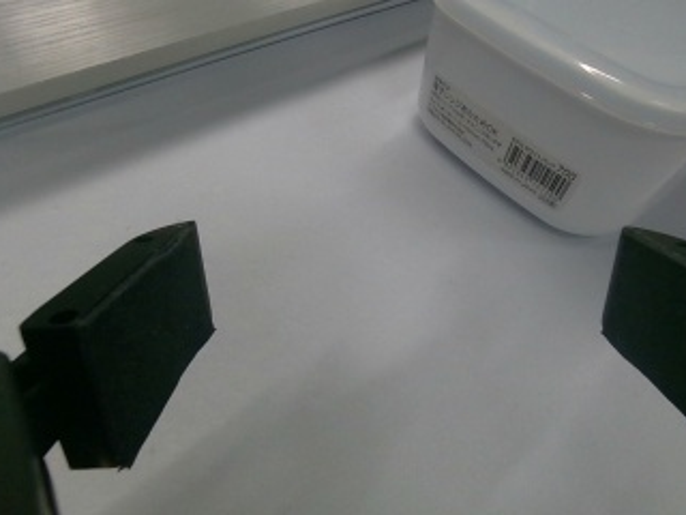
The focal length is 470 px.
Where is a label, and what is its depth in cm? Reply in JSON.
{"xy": [502, 149], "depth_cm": 17.3}
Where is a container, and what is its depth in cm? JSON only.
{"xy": [582, 91], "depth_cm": 13.7}
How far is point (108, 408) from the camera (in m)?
0.066
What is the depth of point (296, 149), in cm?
19.4
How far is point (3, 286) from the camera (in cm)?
14.1
